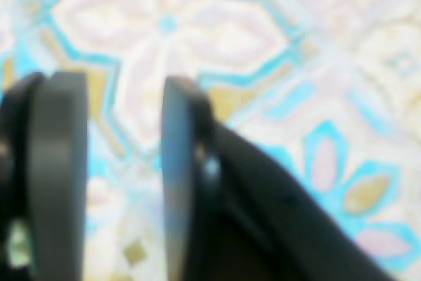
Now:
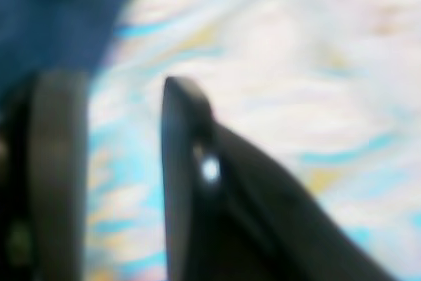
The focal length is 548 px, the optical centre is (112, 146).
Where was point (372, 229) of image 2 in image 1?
[277, 146]
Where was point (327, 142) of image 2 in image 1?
[239, 62]
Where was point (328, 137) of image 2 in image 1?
[237, 55]
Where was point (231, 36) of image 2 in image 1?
out of view
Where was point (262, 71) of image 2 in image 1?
out of view
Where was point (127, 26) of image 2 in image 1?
out of view
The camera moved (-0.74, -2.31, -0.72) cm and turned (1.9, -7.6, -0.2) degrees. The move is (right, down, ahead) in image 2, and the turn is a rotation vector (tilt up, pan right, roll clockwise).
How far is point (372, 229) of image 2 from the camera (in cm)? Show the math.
Same point in image 1: (277, 146)
Lens distortion: small
Without the rotation = (277, 146) rotated by (-1.9, 7.6, 0.2) degrees = (360, 165)
Disparity in y = 165 - 229 = -64 px
Pixels from centre = 165 - 146 = 19 px
Depth = (focal length · move down - pixels from centre · move ahead) / disparity = (548 · (-2.31) - 19 · (-0.72)) / (-64) = (-1265.88 - (-13.68)) / (-64) = -1252.2 / (-64) = 19.6 cm
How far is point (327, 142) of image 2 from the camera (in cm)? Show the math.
Same point in image 1: (239, 62)
Lens distortion: small
Without the rotation = (239, 62) rotated by (-1.9, 7.6, 0.2) degrees = (318, 78)
Disparity in y = 78 - 142 = -64 px
Pixels from centre = 78 - 146 = -68 px
Depth = (focal length · move down - pixels from centre · move ahead) / disparity = (548 · (-2.31) - (-68) · (-0.72)) / (-64) = (-1265.88 - 48.96) / (-64) = -1314.84 / (-64) = 20.5 cm
